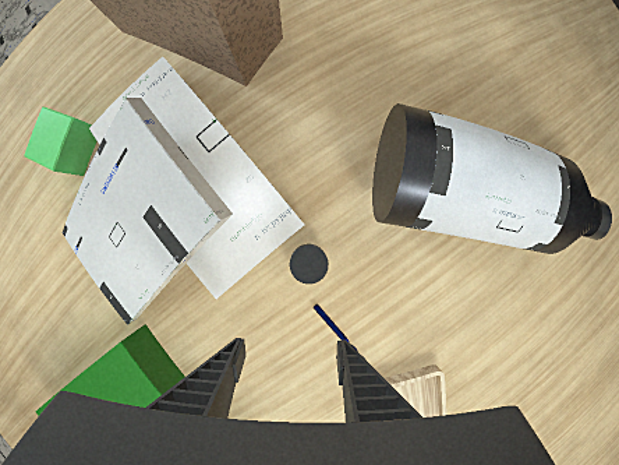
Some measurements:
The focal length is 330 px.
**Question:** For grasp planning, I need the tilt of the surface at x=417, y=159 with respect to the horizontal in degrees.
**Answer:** 5

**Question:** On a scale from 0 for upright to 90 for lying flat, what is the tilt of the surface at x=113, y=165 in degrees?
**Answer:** 66

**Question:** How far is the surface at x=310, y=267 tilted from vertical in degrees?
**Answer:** 90

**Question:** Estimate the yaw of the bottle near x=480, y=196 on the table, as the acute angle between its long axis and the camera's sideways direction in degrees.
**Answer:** 8

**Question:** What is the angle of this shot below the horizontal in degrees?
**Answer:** 87

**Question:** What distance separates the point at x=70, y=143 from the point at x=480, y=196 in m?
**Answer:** 0.243

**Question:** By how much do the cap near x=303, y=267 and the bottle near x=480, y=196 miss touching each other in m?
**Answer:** 0.036

